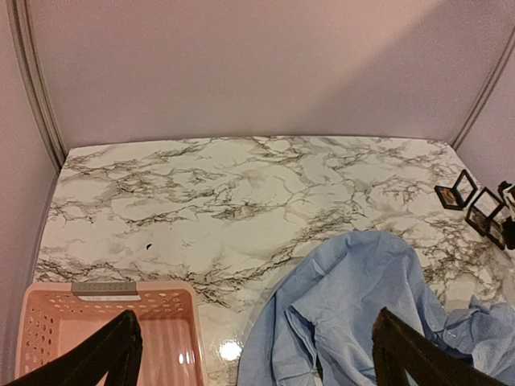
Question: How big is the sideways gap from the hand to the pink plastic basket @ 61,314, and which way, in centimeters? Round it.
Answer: 26 cm left

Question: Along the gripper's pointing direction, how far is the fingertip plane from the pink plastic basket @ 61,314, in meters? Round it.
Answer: Approximately 0.12 m

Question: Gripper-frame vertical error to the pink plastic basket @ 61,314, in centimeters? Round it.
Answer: 18 cm down

